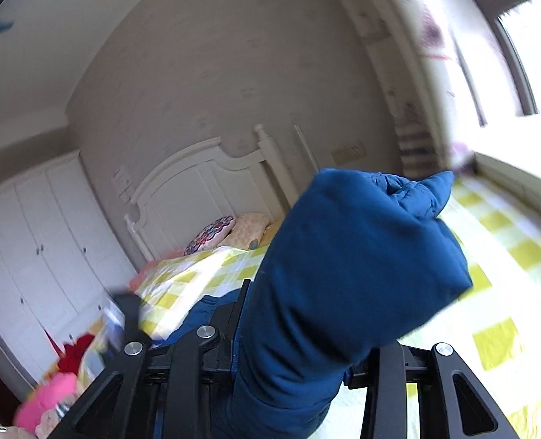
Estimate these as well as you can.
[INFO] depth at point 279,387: 7 centimeters
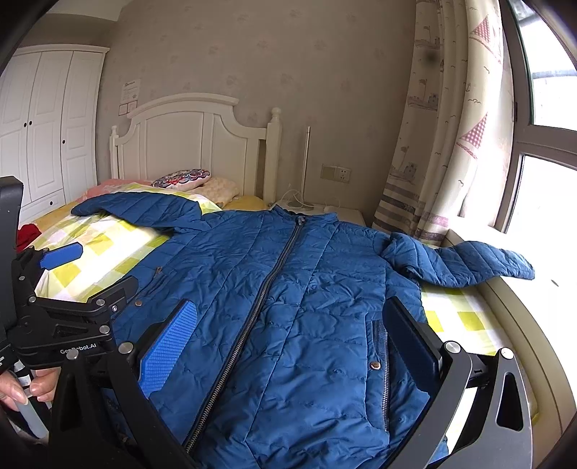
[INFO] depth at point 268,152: 122 centimeters
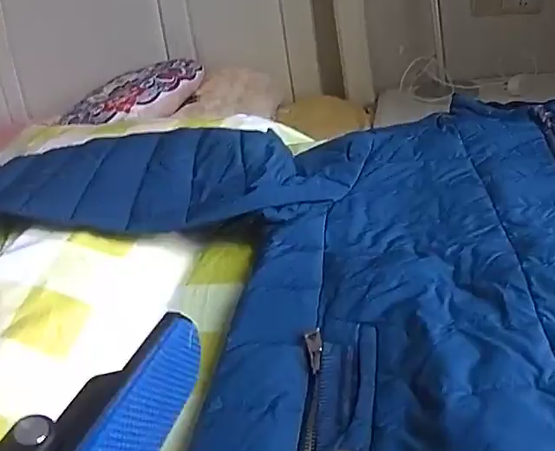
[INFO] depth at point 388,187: 46 centimeters
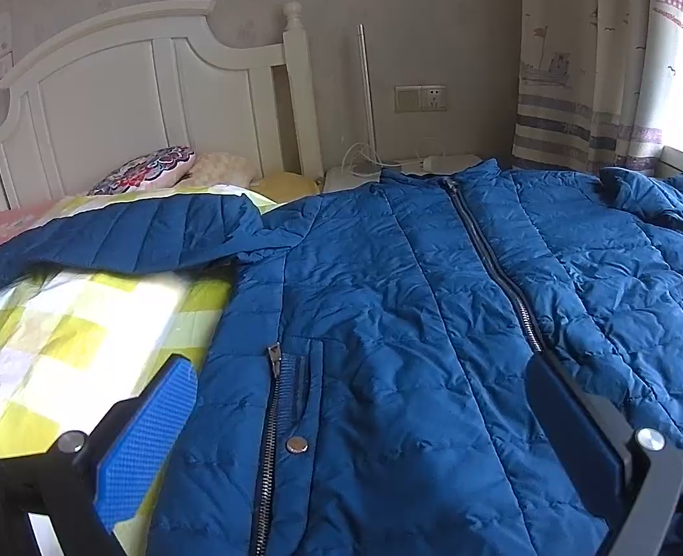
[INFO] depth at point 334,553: 15 centimeters
